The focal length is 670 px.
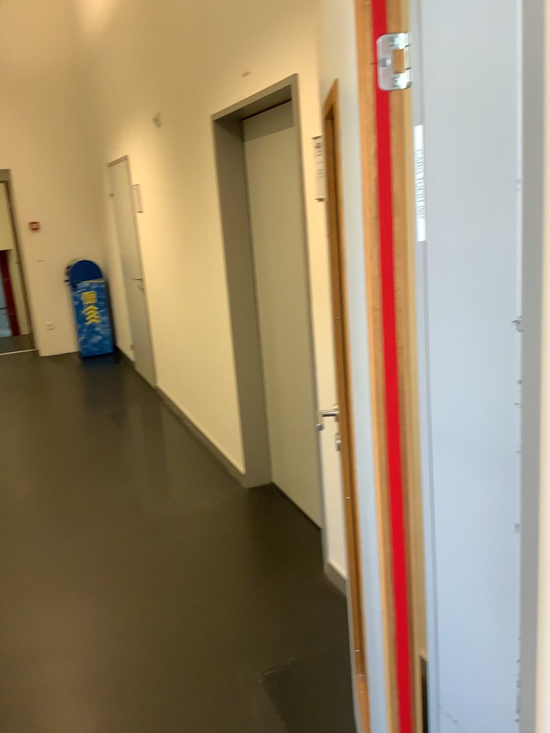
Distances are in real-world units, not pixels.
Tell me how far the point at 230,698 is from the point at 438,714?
1.46 m

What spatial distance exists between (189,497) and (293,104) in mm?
2205

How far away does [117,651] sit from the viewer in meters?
2.49

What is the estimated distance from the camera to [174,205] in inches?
169

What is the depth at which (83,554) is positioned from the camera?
3202mm

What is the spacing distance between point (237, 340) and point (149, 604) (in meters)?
1.47

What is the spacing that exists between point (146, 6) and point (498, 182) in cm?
433

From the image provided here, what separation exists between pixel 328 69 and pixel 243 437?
2.84 metres

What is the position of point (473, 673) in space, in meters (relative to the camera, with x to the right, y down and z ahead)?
(0.25, 0.38, 0.84)

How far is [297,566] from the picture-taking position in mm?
2988

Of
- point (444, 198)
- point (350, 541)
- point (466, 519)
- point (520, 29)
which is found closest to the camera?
point (520, 29)

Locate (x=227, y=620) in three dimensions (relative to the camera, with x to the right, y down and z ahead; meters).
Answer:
(-0.19, 0.99, 2.64)

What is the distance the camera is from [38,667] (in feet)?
8.00

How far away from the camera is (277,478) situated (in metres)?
3.75

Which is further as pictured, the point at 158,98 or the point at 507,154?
the point at 158,98

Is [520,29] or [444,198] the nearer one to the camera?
[520,29]

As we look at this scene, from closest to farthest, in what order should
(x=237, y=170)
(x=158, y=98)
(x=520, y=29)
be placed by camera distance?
(x=520, y=29), (x=237, y=170), (x=158, y=98)

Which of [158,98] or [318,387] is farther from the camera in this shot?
[158,98]

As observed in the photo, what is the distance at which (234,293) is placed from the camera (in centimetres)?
360

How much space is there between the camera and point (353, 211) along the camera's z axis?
966 mm

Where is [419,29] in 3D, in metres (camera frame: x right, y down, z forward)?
(0.16, -0.37, 0.73)

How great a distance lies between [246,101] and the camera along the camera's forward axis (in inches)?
112

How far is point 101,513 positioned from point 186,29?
2636 millimetres
